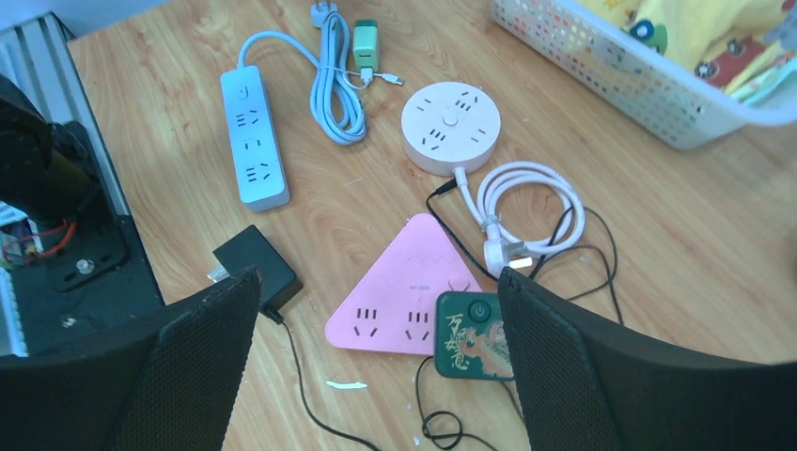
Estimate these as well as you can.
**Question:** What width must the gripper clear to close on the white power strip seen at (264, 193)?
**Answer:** 4.7 cm

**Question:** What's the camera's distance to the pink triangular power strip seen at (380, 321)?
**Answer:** 32.7 cm

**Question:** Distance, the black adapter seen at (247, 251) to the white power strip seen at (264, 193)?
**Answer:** 6.1 cm

